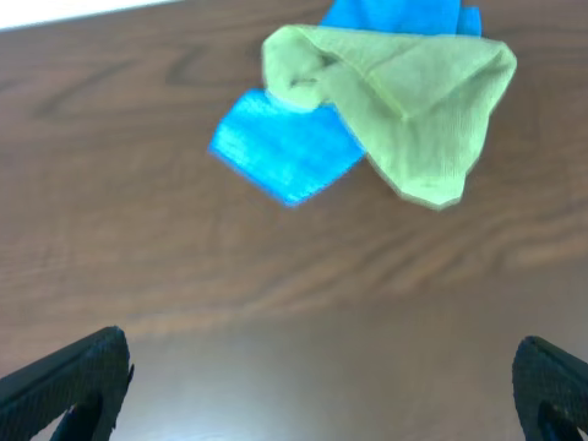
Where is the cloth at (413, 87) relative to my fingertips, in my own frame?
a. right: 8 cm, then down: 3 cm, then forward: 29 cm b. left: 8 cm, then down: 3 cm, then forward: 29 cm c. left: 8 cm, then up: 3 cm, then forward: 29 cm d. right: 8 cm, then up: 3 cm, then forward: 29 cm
d

